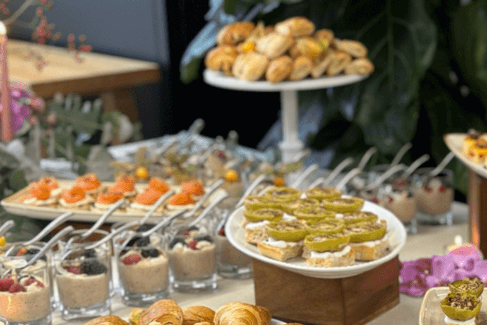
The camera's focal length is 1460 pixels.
Question: Figure out the depth difference between pixel (x=320, y=6) and the closer white cake stand near (x=287, y=100)
[metres] Leave out the unit.
Answer: 0.57

Question: Based on this photo, what's the distance between the white cake stand near (x=287, y=100) and pixel (x=320, y=6)? [metres] Leave out the unit.
Answer: 0.62

Question: What's the as-the-crow-flies distance from pixel (x=439, y=208) to pixel (x=406, y=200)? [metres] Leave out the unit.
Answer: 0.08

